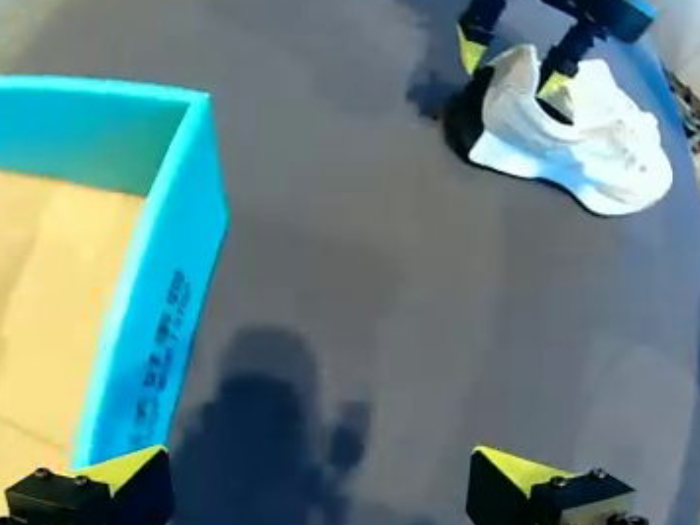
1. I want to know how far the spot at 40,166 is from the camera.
27.5 centimeters
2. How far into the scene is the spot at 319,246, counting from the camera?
32.8 centimeters
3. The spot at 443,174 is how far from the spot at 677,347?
35.7 centimeters
